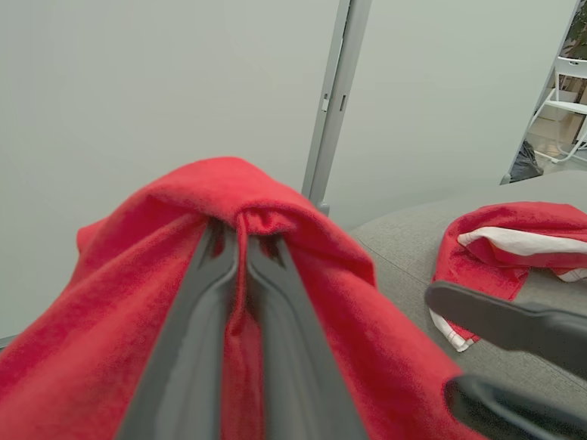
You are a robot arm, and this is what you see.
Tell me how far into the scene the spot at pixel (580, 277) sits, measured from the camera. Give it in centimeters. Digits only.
50.9

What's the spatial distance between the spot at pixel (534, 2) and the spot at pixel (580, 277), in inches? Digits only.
40.2

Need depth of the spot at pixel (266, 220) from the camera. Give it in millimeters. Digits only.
94

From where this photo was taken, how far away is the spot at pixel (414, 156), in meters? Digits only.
1.110

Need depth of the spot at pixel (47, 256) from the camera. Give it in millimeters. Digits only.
550

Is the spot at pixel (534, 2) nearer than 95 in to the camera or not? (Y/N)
Y

